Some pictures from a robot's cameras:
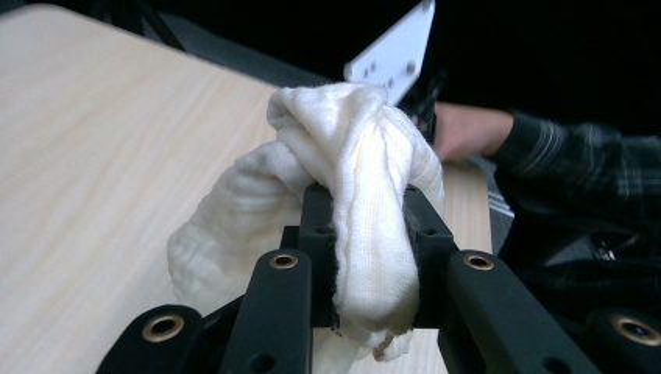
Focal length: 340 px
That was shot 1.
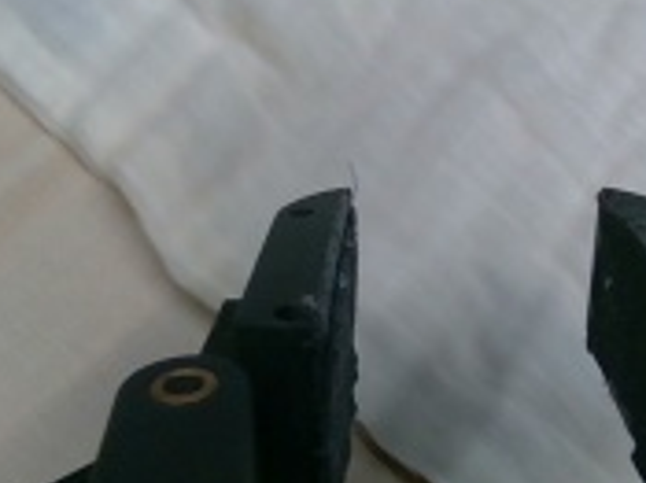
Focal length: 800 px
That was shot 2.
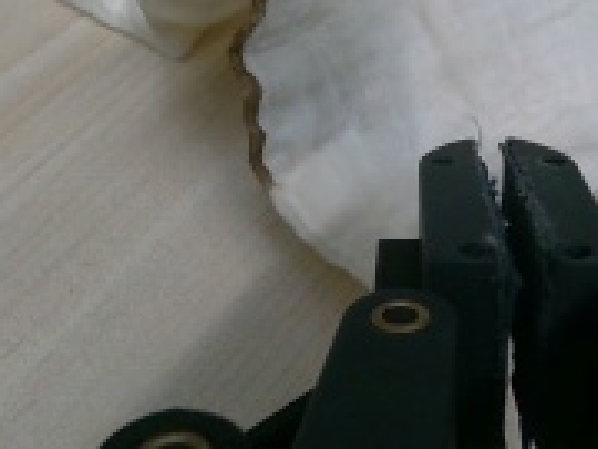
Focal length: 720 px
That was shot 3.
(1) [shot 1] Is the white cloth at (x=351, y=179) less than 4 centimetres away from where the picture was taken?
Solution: no
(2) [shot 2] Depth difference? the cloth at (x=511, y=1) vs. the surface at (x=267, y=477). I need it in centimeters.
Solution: 9.8 centimetres
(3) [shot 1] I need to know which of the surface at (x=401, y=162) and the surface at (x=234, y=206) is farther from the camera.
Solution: the surface at (x=234, y=206)
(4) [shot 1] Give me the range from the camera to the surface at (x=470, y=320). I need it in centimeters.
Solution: 6.1 centimetres
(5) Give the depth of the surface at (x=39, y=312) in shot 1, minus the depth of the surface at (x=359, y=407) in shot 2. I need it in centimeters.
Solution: 7.0 centimetres
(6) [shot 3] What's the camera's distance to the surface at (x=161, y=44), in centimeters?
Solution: 14.9 centimetres
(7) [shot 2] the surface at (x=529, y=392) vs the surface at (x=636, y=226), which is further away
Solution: the surface at (x=529, y=392)
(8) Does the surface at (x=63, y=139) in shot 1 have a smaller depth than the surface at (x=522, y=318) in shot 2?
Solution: no
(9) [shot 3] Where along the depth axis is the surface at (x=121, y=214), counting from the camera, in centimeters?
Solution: 13.7 centimetres
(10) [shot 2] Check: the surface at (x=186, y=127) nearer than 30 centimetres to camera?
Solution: yes
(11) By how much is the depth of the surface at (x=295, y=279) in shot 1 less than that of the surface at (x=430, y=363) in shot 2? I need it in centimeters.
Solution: 7.7 centimetres
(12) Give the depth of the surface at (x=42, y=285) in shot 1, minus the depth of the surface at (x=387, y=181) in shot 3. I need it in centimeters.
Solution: 9.7 centimetres
